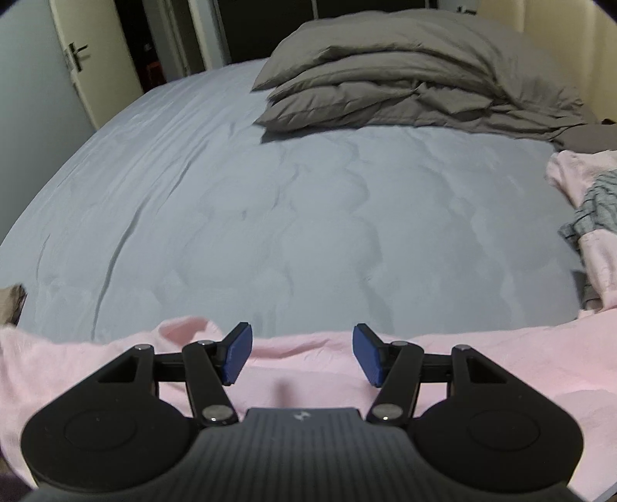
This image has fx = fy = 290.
The range from the camera to pixel (233,304) is 29.8 cm.
Pixel (282,55) is at a depth of 54.4 cm.
The distance from pixel (149,296) to pixel (383,161) is 39.7 cm.
The depth gap between pixel (297,345) and the farther pixel (486,248) is 4.6 cm.
In this photo, of pixel (469,316) and pixel (383,161), the more distant one is pixel (383,161).
In this image, the depth of pixel (149,296) is roughly 31.4 cm.
